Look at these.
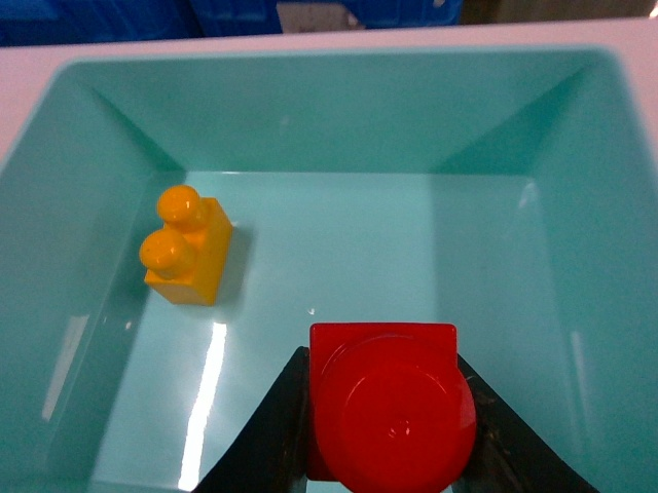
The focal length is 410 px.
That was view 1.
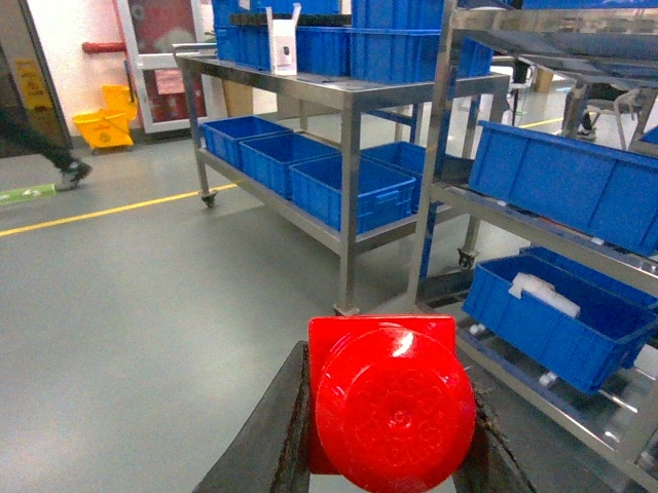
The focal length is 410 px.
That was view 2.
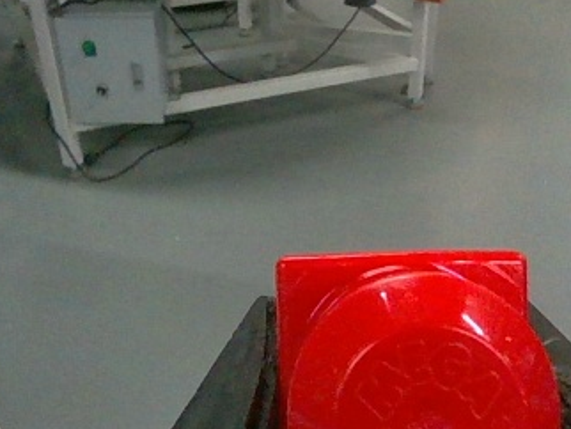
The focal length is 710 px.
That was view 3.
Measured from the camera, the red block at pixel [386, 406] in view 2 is 68 millimeters away.
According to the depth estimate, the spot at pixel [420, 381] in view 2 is 69 millimeters from the camera.
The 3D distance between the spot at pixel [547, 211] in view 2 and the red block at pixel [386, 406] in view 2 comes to 1005 millimeters.
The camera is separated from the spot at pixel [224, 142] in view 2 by 2151 millimeters.
